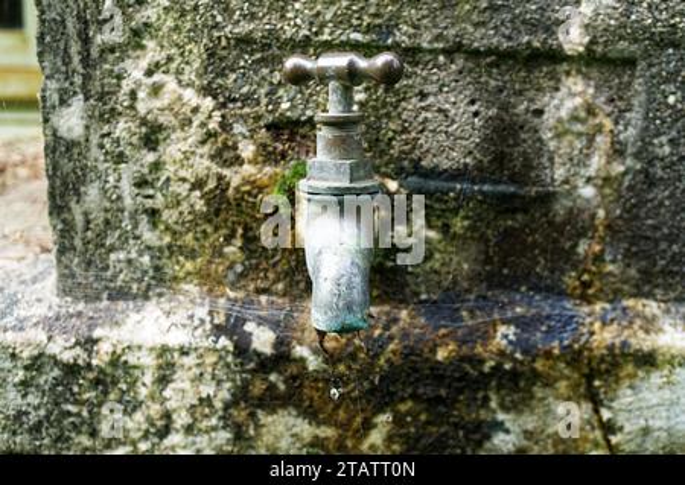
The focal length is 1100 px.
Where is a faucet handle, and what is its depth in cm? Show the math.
Position in the image: (344, 69)
Endpoints: (283, 69), (404, 67)
Apparent size = sqrt((404 - 283)^2 + (69 - 67)^2) = 121 px
Actual size ≈ 5.5 cm
Depth = focal length * actual size / apparent size = 1100 * 5.5 / 121 = 50.0 cm
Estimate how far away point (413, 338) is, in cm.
60.2
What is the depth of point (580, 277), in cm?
60.5
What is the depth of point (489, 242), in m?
0.603
